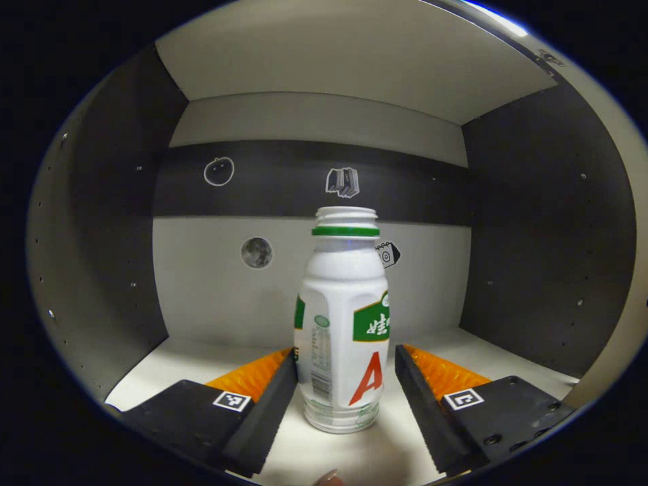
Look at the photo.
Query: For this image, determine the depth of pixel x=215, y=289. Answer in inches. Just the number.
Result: 9.9
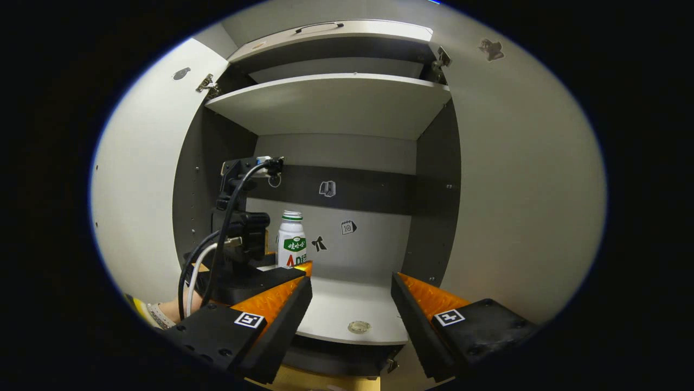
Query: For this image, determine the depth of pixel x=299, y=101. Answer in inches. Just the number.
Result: 10.9
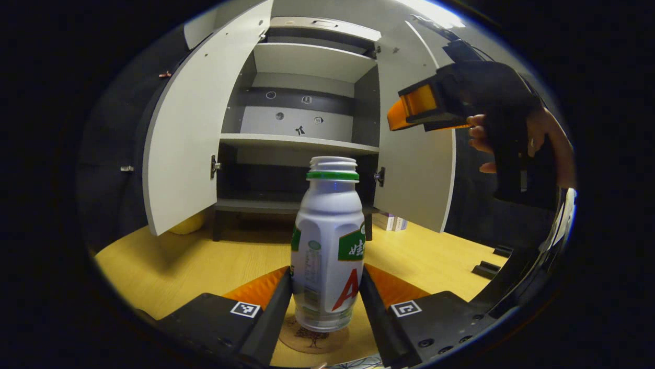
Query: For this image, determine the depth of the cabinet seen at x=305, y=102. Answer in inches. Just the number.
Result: 26.5
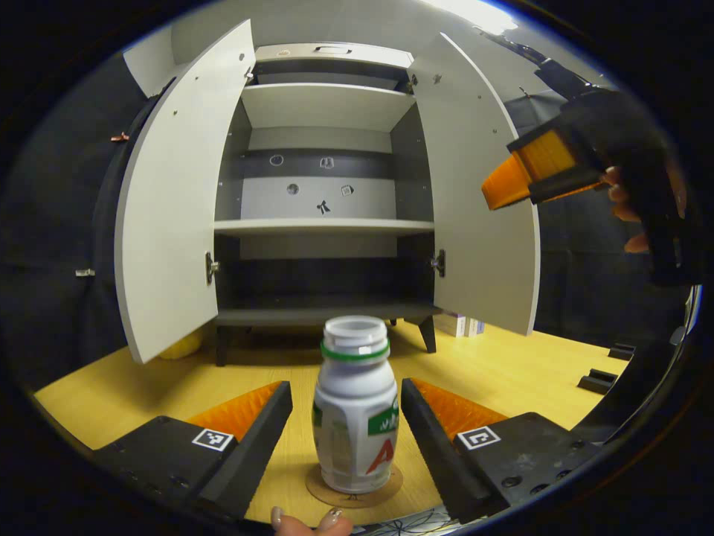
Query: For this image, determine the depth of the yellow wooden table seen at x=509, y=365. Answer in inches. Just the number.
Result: 16.4
